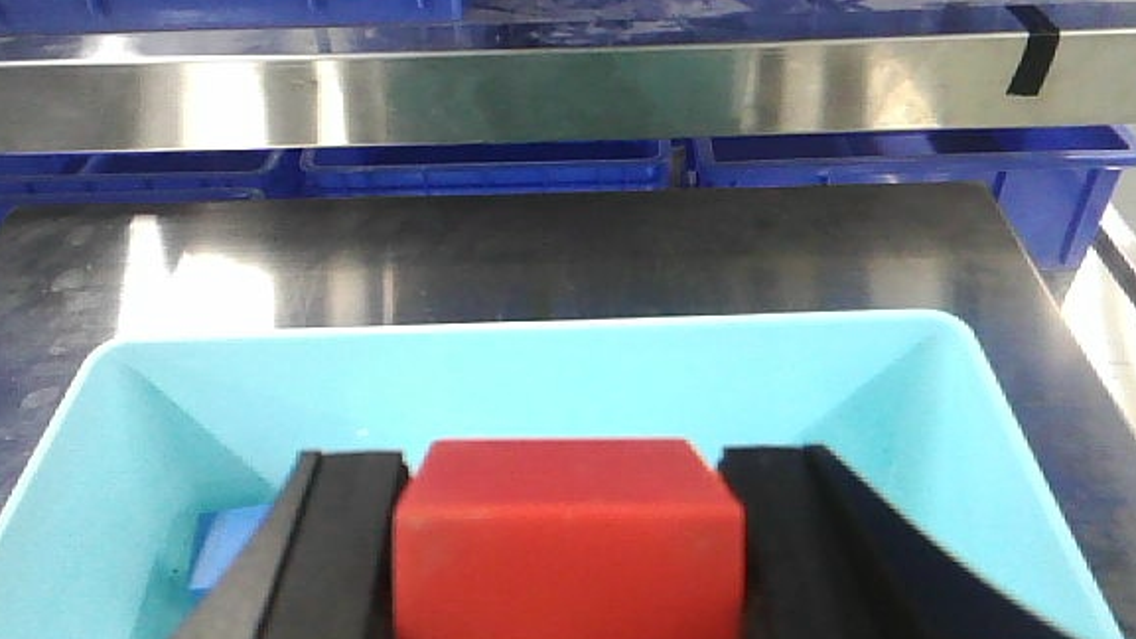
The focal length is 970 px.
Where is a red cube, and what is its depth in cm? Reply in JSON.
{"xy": [568, 568], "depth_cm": 9.1}
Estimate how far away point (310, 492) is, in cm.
9.8
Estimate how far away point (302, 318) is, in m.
0.53
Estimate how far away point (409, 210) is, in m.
0.60
